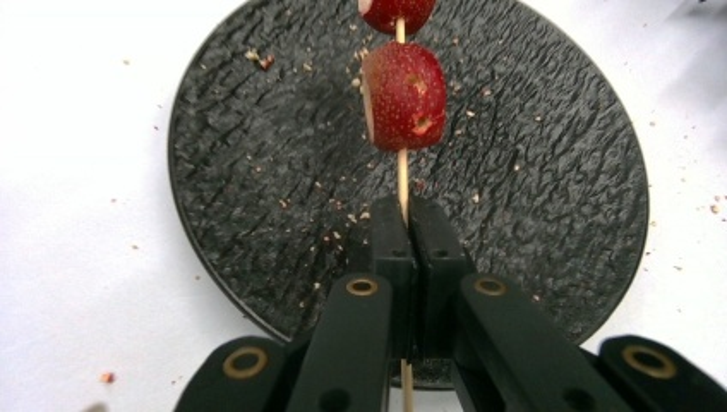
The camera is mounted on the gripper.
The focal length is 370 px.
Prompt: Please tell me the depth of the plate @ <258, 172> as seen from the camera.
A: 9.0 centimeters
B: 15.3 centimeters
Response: B

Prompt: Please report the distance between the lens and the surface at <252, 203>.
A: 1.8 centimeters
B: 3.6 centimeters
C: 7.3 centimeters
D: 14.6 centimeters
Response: D

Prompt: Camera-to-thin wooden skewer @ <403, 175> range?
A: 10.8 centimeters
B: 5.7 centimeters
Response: A

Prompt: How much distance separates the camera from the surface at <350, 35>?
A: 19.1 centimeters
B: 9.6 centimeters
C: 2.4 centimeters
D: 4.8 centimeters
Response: A

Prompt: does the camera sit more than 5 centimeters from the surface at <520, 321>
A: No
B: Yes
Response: B

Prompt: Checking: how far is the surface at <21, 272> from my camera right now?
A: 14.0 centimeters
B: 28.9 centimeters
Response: A

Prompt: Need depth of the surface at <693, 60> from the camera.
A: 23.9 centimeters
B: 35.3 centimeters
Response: A

